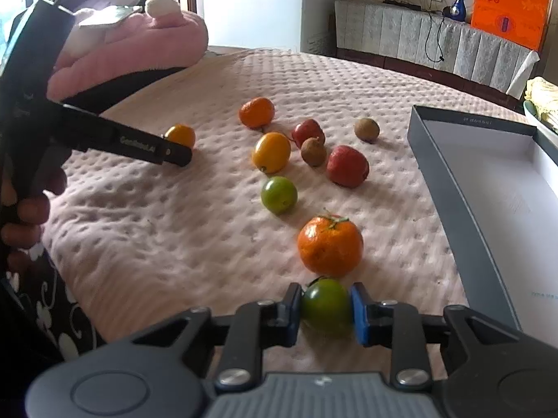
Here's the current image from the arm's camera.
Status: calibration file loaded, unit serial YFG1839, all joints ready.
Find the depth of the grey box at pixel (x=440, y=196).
~226 millimetres.

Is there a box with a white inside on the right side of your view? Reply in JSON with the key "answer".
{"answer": "yes"}

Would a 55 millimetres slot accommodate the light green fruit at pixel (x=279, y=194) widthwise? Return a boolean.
True

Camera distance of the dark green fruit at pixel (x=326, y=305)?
~127 millimetres.

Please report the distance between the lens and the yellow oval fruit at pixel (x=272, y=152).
~250 millimetres.

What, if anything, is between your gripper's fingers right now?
A round green fruit is between my gripper's fingers.

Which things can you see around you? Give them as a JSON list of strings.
["green fruits", "orange fruits", "red fruits", "brown fruits", "grey box with a white inside", "pale pink quilted cloth", "black gripper", "another black gripper arm", "a person's fingers", "orange box", "pink plush item"]

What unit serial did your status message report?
YFG1839

